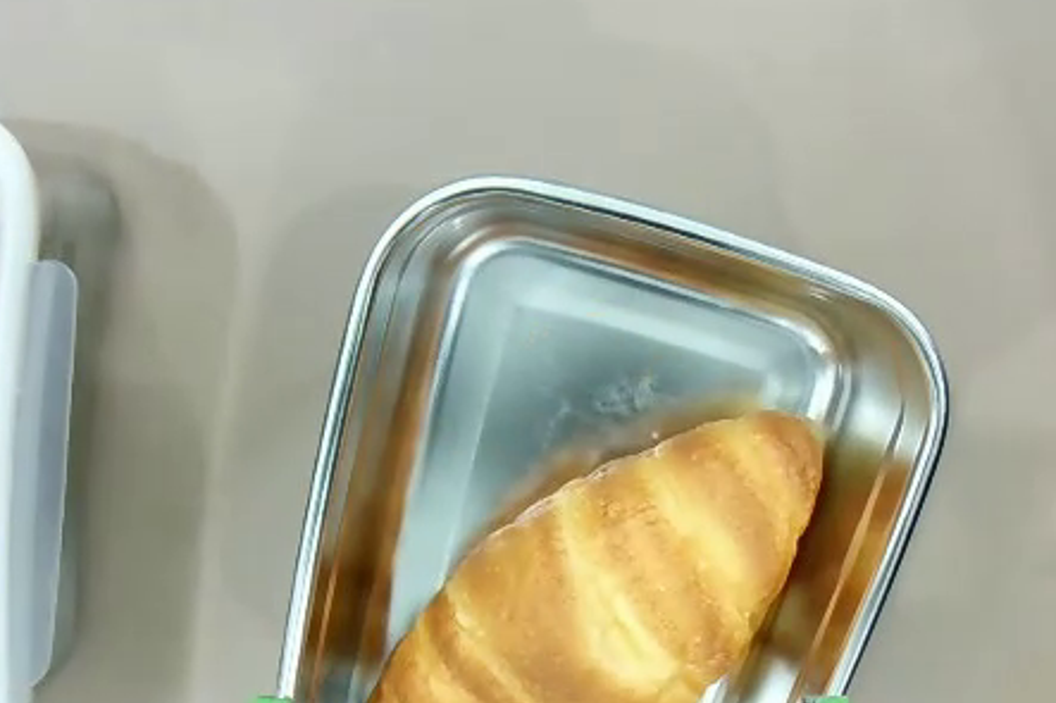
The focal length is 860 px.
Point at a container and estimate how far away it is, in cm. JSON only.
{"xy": [539, 327], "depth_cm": 22.5}
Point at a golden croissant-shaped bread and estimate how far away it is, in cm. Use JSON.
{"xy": [582, 627], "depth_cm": 19.8}
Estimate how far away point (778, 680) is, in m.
0.213
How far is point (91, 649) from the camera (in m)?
0.262
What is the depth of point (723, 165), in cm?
21.3
